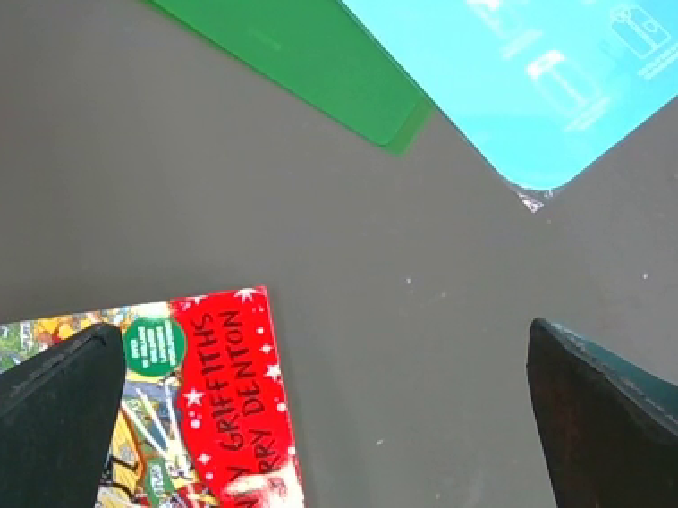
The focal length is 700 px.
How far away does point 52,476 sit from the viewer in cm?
11.1

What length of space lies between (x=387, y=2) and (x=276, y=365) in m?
0.265

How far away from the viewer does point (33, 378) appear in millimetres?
108

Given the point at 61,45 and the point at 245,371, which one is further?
the point at 61,45

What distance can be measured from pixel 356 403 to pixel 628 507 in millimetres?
281

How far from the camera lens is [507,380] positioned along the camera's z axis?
1.290 ft

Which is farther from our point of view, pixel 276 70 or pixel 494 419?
pixel 276 70

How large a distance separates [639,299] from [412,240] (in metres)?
0.142

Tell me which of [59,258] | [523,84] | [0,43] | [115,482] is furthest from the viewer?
[523,84]

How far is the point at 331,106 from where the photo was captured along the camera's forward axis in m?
0.440

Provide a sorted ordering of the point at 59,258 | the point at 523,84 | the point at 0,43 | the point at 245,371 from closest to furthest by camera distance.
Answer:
the point at 245,371 → the point at 59,258 → the point at 0,43 → the point at 523,84

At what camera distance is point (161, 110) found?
0.420 meters

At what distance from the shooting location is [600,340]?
411 millimetres

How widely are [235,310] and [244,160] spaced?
10.2 cm

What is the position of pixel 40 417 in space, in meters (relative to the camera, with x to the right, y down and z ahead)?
(-0.046, 0.025, 0.107)

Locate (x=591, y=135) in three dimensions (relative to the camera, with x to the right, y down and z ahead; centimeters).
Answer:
(16.6, -7.8, 46.2)

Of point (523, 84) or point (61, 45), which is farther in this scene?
point (523, 84)

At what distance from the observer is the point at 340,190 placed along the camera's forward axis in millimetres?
420

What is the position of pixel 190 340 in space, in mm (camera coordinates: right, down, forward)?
(-75, 44, 351)

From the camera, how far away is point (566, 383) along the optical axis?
12.4 centimetres

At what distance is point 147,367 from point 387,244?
15.4 centimetres

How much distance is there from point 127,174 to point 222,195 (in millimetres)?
56

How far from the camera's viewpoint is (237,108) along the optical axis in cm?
42.9
